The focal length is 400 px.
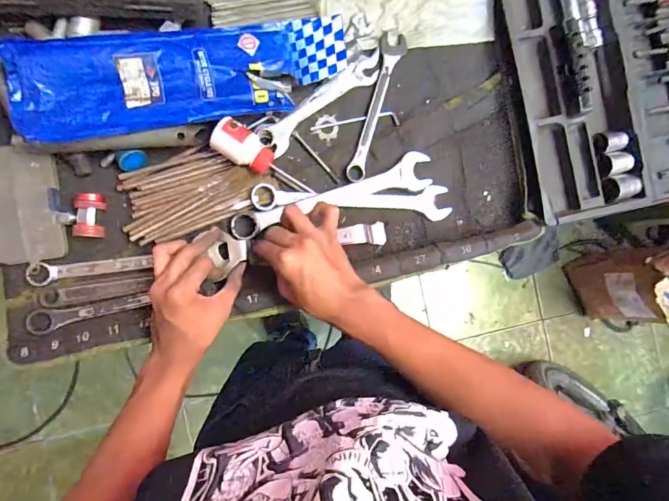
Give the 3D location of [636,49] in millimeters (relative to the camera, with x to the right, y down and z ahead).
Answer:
(403, -268, 534)

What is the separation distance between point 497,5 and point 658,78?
0.248m

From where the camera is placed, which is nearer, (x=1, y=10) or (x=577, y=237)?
(x=1, y=10)

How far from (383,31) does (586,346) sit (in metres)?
1.271

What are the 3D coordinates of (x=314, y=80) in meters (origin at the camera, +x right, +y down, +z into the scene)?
(-0.024, -0.204, 0.481)

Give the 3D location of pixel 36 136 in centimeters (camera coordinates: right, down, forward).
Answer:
(-30.3, -11.6, 40.7)

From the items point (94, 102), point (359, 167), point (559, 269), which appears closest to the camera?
point (94, 102)

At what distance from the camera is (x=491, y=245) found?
50.2cm

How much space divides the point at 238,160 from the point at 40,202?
8.80 inches

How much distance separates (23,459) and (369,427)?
4.374 feet

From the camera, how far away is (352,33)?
0.491 m

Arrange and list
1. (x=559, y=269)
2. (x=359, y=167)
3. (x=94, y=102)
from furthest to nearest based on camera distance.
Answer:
1. (x=559, y=269)
2. (x=359, y=167)
3. (x=94, y=102)

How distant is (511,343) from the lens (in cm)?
131.3

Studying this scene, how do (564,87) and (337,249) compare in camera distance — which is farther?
(564,87)

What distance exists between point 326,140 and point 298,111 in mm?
50

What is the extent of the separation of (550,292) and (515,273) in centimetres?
13.8

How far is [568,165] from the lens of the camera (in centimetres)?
53.7

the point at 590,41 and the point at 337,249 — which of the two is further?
the point at 590,41

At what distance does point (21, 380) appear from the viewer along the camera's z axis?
111.9cm

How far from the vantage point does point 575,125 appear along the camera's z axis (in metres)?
0.529

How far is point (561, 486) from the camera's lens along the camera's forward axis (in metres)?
0.300

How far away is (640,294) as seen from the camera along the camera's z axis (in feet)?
3.478

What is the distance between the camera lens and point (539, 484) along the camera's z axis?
308 millimetres
